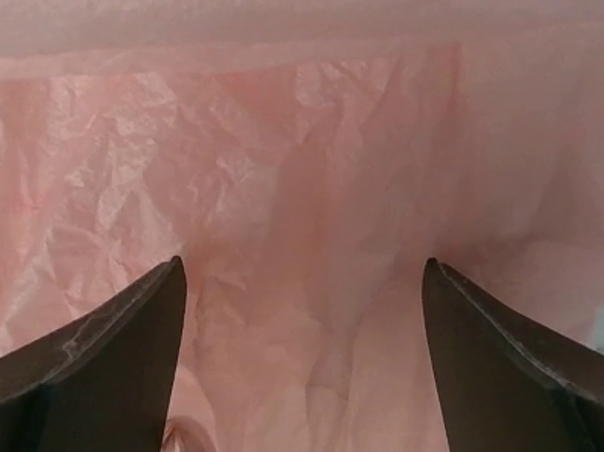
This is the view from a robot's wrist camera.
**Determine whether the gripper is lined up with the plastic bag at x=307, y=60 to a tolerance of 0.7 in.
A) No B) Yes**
A

